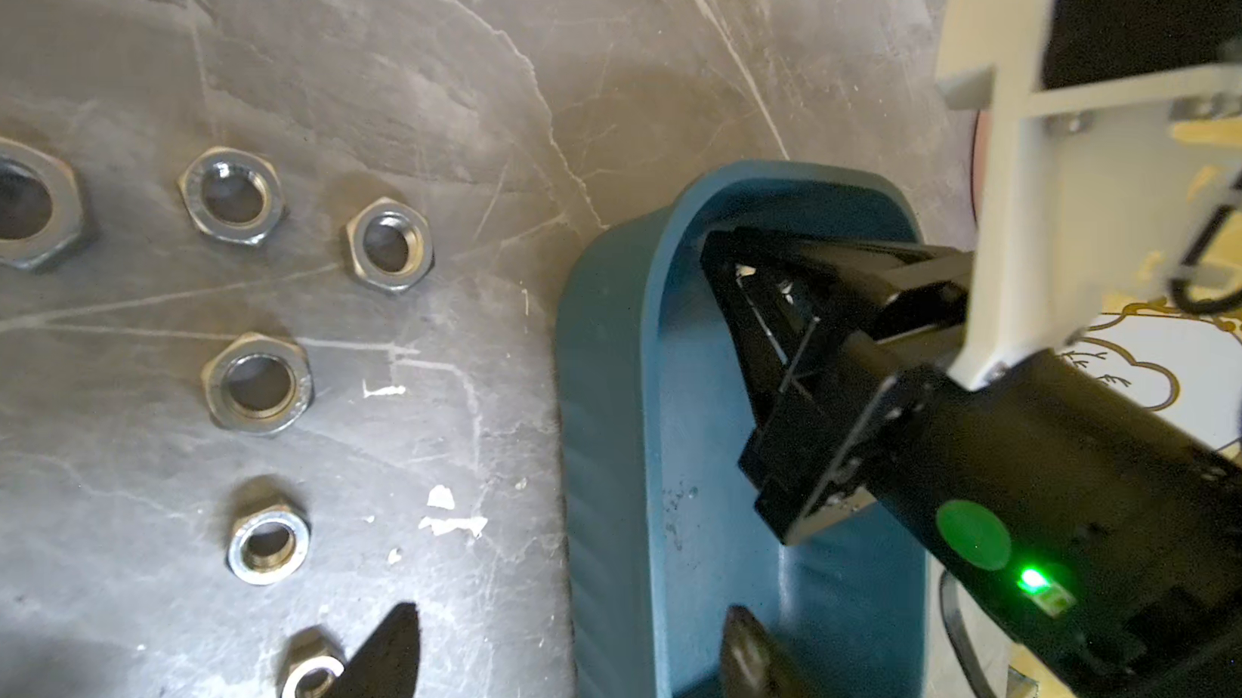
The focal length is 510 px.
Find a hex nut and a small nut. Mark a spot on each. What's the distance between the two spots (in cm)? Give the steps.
Hex nut: pixel (268, 563), depth: about 13.9 cm
Small nut: pixel (233, 198), depth: about 13.3 cm
Gap across the image: about 9.3 cm
Depth gap = 13.9 - 13.3 = 0.6 cm
Distance = sqrt(gap across the image^2 + depth gap^2) = sqrt(9.3^2 + 0.6^2) = 9.3 cm
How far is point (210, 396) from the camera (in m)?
0.125
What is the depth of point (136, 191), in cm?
12.3
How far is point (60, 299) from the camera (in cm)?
11.7
